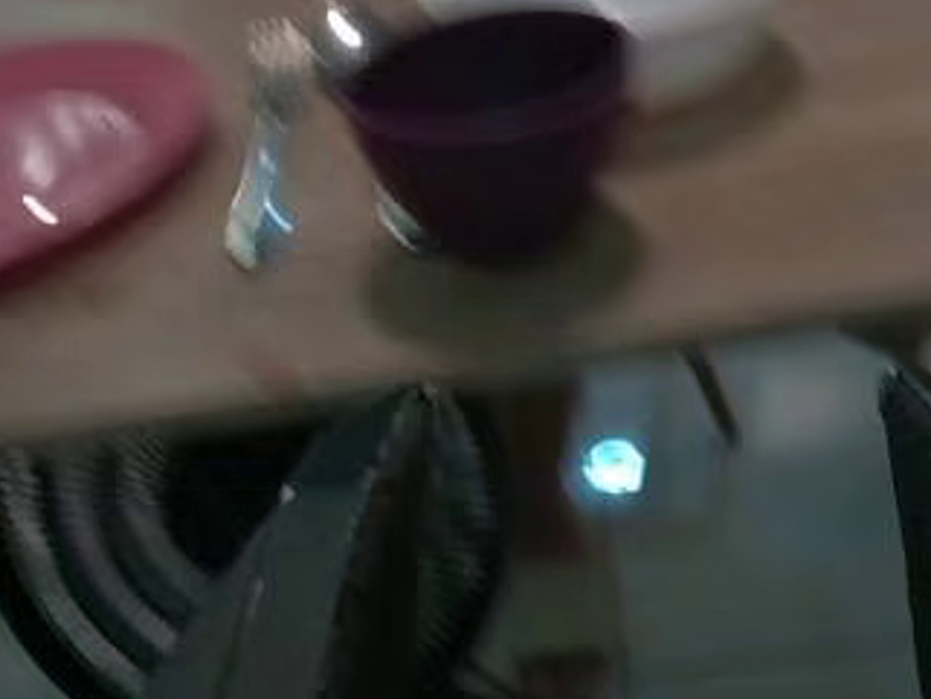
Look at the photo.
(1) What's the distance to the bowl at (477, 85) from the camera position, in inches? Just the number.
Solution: 16.7
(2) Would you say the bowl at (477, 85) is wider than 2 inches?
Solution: yep
